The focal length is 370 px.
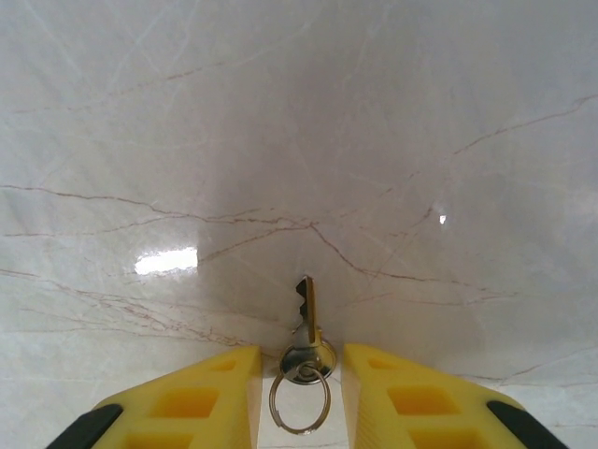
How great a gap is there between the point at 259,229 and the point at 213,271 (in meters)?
0.016

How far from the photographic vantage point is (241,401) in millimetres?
68

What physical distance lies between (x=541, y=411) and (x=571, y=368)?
0.61 inches

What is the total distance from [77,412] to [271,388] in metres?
0.061

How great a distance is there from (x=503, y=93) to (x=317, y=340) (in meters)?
0.065

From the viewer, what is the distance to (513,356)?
0.290 ft

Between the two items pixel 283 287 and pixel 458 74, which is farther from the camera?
pixel 283 287

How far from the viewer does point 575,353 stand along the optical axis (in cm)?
8.7

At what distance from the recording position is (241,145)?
0.072 meters

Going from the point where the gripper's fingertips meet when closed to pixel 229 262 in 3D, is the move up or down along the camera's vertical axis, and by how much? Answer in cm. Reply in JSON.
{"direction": "up", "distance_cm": 2.7}

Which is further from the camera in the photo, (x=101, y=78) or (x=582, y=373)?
(x=582, y=373)

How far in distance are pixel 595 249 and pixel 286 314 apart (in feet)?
0.222

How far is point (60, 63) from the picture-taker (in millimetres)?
68

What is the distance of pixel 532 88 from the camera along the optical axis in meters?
0.064

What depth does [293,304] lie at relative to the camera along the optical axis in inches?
3.40

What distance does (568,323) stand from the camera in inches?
3.28

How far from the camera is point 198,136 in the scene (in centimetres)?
7.2

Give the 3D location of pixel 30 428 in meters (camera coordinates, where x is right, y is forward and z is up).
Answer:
(-0.082, 0.112, -0.063)

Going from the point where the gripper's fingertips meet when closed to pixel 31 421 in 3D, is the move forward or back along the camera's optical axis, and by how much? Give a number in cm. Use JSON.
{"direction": "forward", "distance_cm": 1.8}

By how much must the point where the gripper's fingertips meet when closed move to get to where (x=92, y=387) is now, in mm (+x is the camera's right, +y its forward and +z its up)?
(-59, 10, -11)

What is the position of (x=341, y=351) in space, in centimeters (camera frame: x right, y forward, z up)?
(1.2, 9.1, -3.1)

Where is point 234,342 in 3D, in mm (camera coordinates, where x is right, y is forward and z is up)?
(-15, 93, -30)

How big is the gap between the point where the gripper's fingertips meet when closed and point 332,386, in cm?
1.1

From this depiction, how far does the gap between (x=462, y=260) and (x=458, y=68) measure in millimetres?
39

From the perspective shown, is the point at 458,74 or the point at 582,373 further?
the point at 582,373
